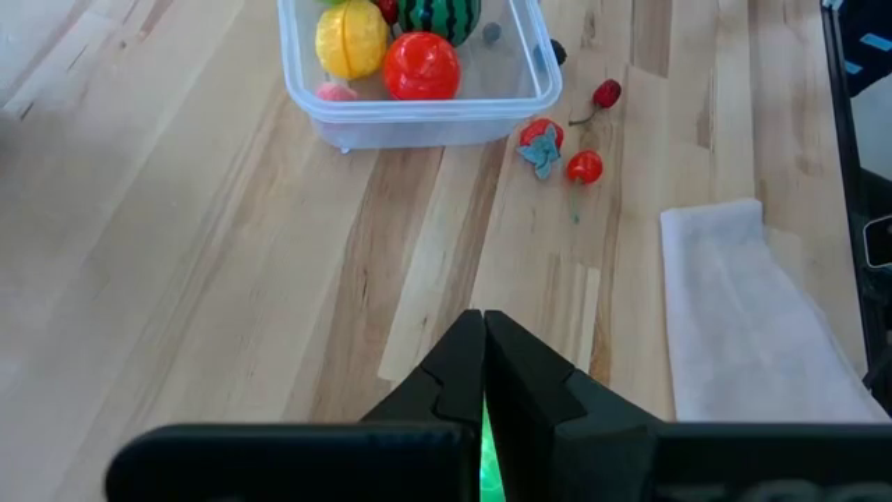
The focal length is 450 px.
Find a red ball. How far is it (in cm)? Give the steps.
Location: (423, 69)
Opposite edges: (383, 66), (459, 66)
Size in pixels = 459 - 383 = 76 px
True size: about 5.2 cm
Depth = focal length * true size / size in pixels = 450 * 5.2 / 76 = 30.8 cm
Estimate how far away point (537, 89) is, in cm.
28.2
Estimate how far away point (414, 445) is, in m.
0.034
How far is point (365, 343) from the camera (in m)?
0.267
